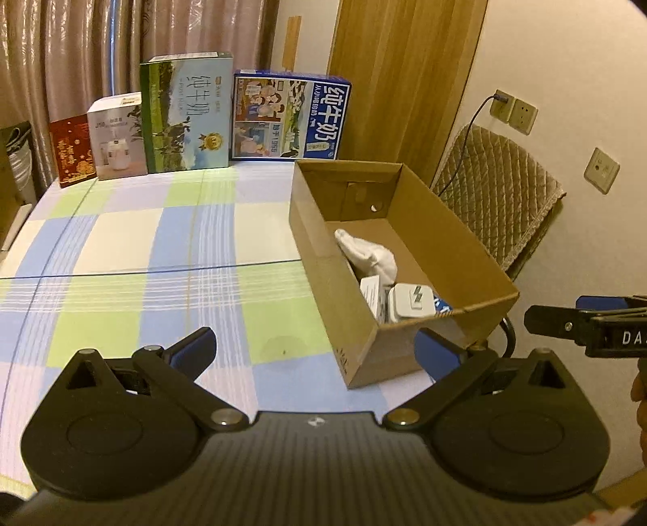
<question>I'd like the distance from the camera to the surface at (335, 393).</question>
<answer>Depth: 13.1 inches.</answer>
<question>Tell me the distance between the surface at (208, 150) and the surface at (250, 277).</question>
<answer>Looks like 14.6 inches.</answer>
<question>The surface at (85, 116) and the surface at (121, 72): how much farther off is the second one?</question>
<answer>It's 21.8 inches deeper.</answer>
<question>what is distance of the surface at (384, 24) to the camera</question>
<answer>About 25.0 inches from the camera.</answer>
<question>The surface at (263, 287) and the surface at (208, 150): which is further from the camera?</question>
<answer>My answer is the surface at (208, 150).</answer>
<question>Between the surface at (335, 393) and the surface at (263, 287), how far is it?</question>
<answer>7.4 inches or so.</answer>
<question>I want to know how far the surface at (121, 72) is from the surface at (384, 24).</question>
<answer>That's roughly 48.2 inches.</answer>
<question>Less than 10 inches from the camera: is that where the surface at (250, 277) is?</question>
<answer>No</answer>
